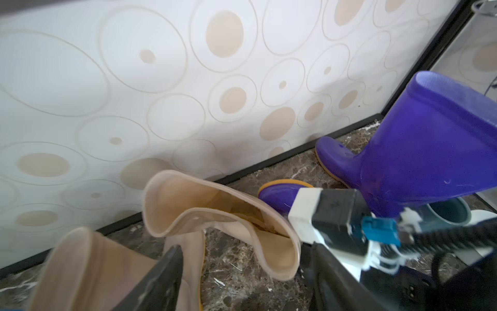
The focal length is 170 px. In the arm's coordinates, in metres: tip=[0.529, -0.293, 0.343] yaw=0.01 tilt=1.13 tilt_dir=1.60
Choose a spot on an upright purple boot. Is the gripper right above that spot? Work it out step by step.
Upright purple boot: at (419, 151)
Where the gripper would land: (254, 287)
Error right in the image ≈ 0.255 m
Error up in the image ≈ 0.144 m
Image right, in the arm's axes = (cos(yaw), sin(yaw)) = (cos(0.01), sin(0.01)) = (1.000, 0.010)
Image up, in the arm's axes = (-sin(yaw), cos(yaw)) = (-0.010, 1.000)
Move = error right · image right + error up · image up = 0.255 · (1.000, 0.010) + 0.144 · (-0.010, 1.000) = (0.254, 0.147) m
Goal = tip + move = (0.529, -0.293) + (0.254, 0.147) = (0.783, -0.146) m
Length of the move = √(0.254² + 0.147²) = 0.293 m
Lined up (within 0.02 m)? 0.293 ≥ 0.02, so no
